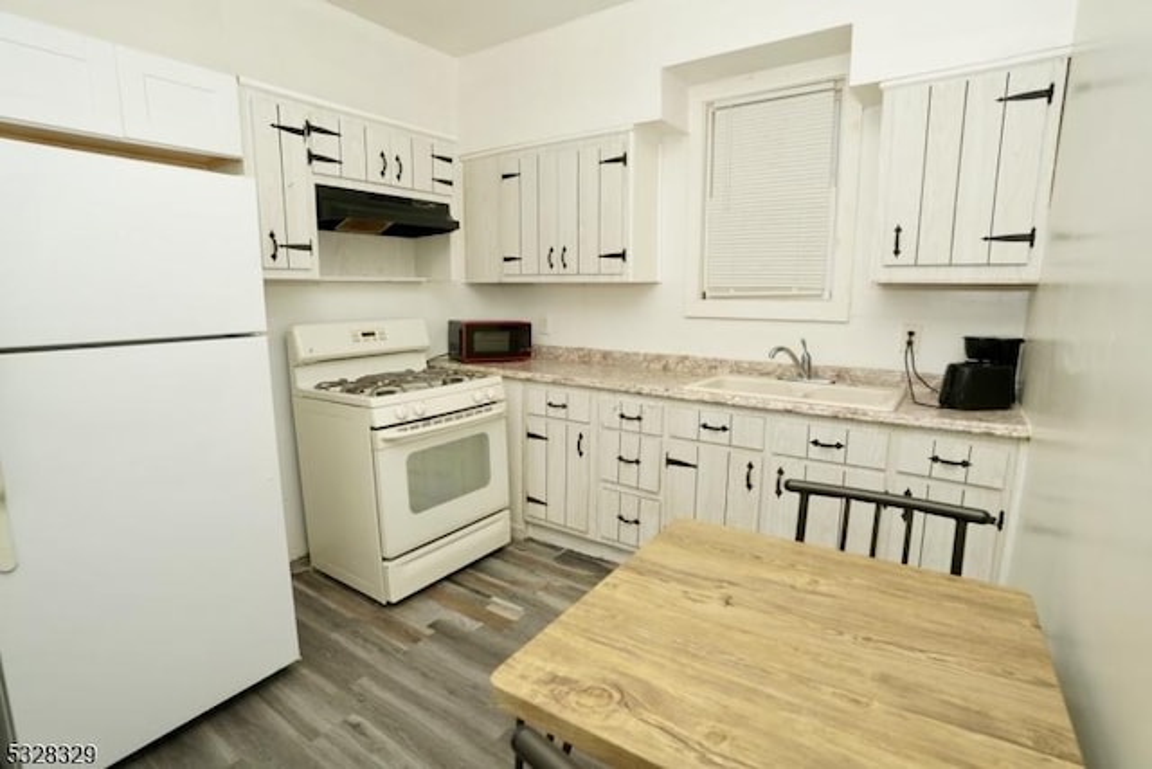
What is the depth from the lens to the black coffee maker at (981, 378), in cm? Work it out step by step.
Edge pixels: (942, 377), (1018, 377)
Real size across the view ≈ 27.6 cm
Size in pixels = 1018 - 942 = 76 px
Focal length ≈ 570 px
Distance from the camera = focal length × real size / size in pixels = 570 × 27.6 / 76 = 207.0 cm
